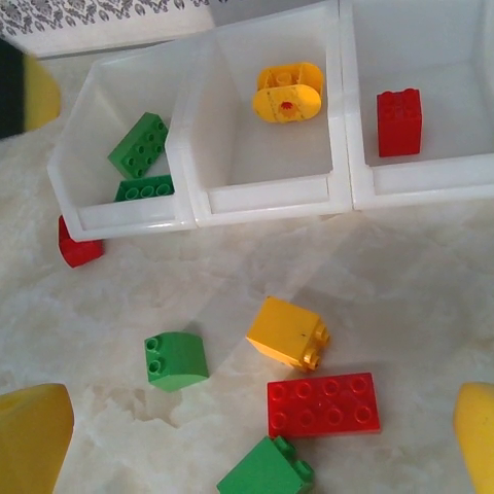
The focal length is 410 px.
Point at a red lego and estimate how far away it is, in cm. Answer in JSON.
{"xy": [310, 407], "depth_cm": 23.4}
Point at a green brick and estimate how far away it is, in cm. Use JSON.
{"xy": [141, 146], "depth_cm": 38.8}
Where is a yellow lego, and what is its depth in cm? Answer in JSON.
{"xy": [287, 333], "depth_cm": 25.0}
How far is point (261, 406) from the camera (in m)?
0.263
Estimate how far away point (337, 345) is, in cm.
26.9
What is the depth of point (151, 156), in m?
0.402
